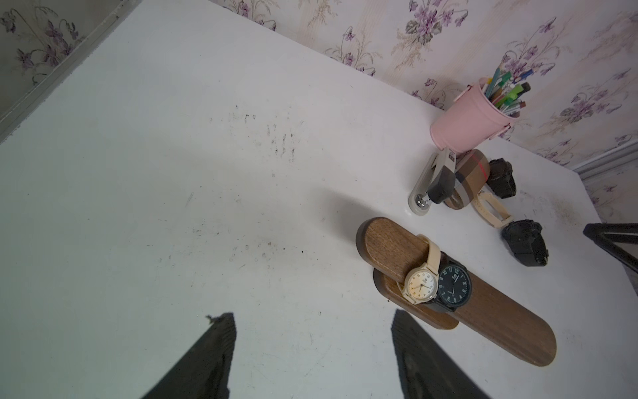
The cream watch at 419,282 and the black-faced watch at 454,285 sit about 41 millimetres from each other.
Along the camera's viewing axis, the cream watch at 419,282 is 225 millimetres out.
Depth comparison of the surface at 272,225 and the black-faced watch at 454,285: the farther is the surface at 272,225.
